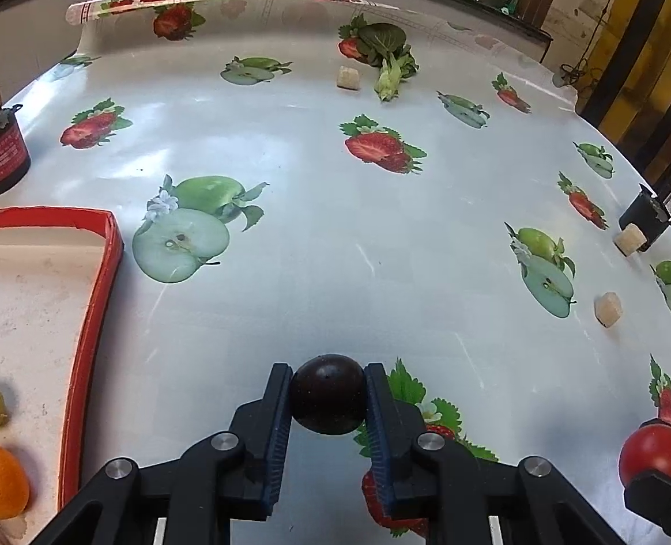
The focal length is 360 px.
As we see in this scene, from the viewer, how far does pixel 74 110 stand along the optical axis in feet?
0.869

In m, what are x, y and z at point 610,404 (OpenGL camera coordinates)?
(0.202, -0.094, -0.189)

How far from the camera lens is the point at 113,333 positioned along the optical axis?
15.5 cm

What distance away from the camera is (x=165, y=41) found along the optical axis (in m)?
0.370

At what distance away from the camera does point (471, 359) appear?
19.0 cm

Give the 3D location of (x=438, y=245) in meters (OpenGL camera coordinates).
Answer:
(0.071, 0.019, -0.238)

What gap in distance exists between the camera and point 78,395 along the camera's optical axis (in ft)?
0.370

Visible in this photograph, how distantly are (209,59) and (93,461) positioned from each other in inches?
17.06

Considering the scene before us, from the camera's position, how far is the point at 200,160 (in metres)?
0.244

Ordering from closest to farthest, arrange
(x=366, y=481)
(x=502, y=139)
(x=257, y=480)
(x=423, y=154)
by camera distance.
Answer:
(x=257, y=480)
(x=366, y=481)
(x=423, y=154)
(x=502, y=139)

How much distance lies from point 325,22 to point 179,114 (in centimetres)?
28.3

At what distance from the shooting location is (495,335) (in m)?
0.203

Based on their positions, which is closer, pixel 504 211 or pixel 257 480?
pixel 257 480

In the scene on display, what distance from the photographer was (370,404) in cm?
10.0

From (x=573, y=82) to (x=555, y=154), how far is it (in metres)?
1.124

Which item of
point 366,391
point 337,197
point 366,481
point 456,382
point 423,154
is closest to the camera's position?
point 366,391

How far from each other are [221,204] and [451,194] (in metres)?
0.181

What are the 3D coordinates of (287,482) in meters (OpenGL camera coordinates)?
(-0.020, -0.091, -0.134)

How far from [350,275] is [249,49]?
0.371 metres

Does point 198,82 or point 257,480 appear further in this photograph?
point 198,82

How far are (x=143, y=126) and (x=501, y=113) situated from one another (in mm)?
460

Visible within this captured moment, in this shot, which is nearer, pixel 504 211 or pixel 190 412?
pixel 190 412

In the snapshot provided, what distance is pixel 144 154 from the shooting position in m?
0.239
